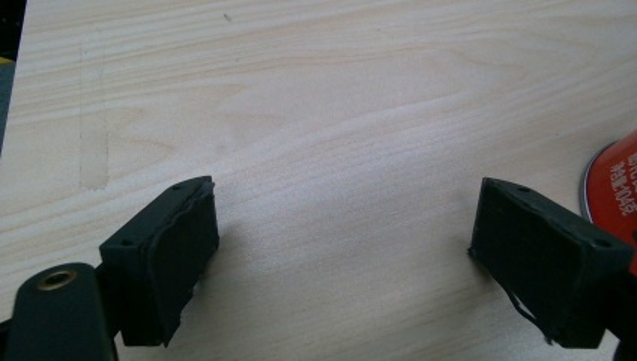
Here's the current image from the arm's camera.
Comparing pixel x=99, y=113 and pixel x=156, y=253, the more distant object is pixel x=99, y=113.
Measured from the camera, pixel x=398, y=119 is 15.2 cm away.
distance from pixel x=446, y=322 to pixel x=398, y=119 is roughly 8.7 cm
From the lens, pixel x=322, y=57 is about 16.9 cm away.
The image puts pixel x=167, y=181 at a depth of 13.4 cm.
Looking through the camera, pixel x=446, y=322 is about 11.1 cm away.
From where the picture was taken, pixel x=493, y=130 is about 14.9 cm away.
